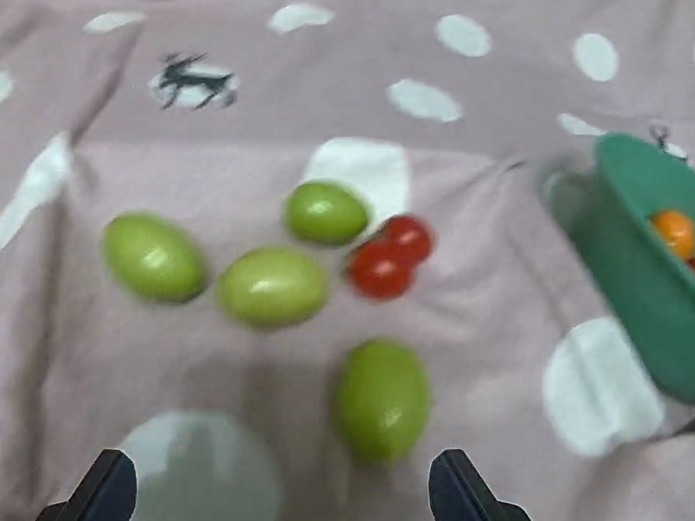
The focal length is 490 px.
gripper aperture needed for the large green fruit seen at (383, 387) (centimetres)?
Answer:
3.6 centimetres
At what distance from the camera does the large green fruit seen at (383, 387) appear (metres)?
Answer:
0.174 metres
